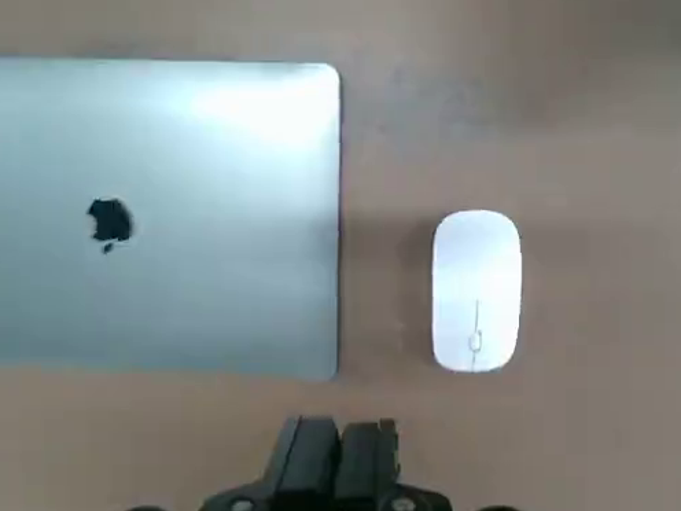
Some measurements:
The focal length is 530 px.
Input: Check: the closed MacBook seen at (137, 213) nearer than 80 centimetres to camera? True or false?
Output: True
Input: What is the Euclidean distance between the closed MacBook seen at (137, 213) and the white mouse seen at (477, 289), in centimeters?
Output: 23.3
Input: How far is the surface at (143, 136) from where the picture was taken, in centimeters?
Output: 35.9
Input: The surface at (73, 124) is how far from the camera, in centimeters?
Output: 36.2
